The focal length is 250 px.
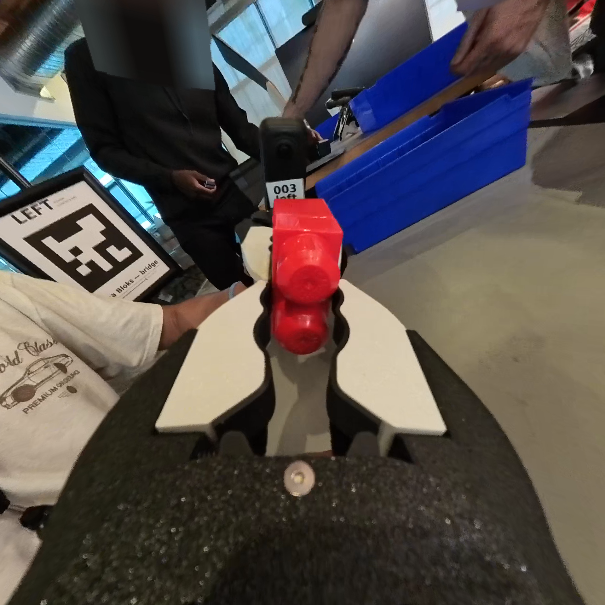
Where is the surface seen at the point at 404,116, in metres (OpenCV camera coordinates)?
(0.266, -0.486, 0.664)

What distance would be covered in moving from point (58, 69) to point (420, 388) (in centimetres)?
440.4

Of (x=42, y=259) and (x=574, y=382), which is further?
(x=42, y=259)

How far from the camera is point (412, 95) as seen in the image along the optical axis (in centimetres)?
68.3

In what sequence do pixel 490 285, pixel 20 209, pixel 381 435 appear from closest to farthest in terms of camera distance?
pixel 381 435 → pixel 490 285 → pixel 20 209

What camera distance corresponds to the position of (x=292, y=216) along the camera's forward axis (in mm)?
125

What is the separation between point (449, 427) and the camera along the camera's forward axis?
6.2cm

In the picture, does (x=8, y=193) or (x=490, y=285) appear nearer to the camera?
(x=490, y=285)

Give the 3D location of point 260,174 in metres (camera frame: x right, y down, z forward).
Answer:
(-0.407, -1.248, 2.473)

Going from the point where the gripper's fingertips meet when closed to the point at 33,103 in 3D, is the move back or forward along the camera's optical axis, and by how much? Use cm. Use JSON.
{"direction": "forward", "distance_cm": 246.5}

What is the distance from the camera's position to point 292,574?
38 mm

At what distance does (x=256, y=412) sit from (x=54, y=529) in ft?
0.137

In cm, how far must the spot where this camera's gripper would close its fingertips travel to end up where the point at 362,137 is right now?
81.5

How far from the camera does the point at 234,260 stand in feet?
3.680

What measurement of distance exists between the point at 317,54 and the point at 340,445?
1.960ft

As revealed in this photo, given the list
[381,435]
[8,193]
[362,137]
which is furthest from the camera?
[8,193]

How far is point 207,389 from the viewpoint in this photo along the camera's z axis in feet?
0.232

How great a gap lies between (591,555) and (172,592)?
16.5cm

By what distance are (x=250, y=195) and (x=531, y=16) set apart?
8.346 feet

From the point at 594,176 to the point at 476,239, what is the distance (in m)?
0.131

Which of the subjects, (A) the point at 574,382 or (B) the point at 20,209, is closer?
(A) the point at 574,382

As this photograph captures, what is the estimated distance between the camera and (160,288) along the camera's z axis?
0.678 m

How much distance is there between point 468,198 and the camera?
0.377 metres

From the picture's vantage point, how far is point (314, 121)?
3343mm

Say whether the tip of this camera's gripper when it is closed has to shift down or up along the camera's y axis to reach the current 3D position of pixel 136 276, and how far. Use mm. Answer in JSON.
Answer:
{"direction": "up", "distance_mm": 56}

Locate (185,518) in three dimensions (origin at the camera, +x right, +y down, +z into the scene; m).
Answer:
(-0.020, 0.037, 0.044)

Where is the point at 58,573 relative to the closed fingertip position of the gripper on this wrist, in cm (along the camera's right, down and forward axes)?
(-3.9, 5.3, -10.3)
